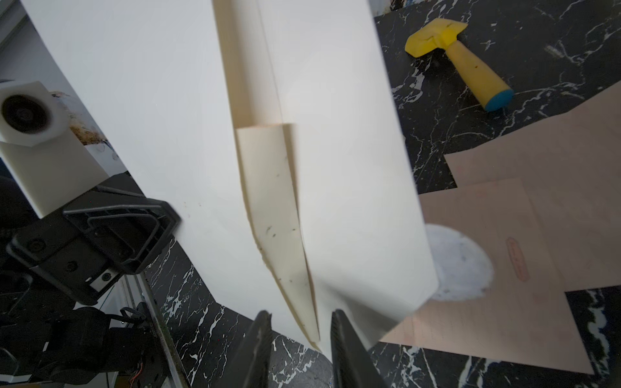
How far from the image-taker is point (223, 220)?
10.3 cm

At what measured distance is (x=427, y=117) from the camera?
28.8cm

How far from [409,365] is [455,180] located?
0.18 m

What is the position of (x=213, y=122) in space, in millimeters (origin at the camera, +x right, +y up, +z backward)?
(-32, 25, -78)

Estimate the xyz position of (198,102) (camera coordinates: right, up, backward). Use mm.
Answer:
(-37, 32, -79)

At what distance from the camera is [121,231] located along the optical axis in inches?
5.79

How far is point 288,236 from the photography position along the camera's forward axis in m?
0.09

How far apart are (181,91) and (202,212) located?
0.183ft

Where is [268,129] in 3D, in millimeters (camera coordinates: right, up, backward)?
(-11, 21, -73)

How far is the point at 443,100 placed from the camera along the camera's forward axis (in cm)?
28.6

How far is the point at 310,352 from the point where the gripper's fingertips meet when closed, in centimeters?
18.9

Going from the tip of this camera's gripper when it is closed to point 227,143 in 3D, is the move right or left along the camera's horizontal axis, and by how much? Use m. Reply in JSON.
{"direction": "left", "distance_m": 0.027}

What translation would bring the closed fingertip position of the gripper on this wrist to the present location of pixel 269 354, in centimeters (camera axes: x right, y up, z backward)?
(-1.4, -1.3, 0.1)

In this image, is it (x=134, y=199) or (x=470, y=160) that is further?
(x=470, y=160)

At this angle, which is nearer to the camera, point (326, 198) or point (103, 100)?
point (326, 198)

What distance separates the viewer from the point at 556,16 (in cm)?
24.9

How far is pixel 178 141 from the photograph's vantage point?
0.10m

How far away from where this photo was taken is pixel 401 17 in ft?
1.34

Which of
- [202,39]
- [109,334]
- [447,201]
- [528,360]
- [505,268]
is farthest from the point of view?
[109,334]

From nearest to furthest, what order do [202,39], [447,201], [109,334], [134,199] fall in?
1. [202,39]
2. [134,199]
3. [447,201]
4. [109,334]

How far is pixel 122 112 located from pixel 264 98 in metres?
0.08

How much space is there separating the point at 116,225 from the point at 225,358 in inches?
10.04

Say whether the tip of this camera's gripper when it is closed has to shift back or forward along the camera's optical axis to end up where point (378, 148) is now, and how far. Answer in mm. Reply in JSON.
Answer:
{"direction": "back", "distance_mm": 37}

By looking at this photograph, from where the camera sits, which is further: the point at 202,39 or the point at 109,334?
the point at 109,334

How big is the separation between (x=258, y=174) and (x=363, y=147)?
3.7 centimetres

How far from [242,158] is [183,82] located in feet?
0.11

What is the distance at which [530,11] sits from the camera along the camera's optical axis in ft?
0.88
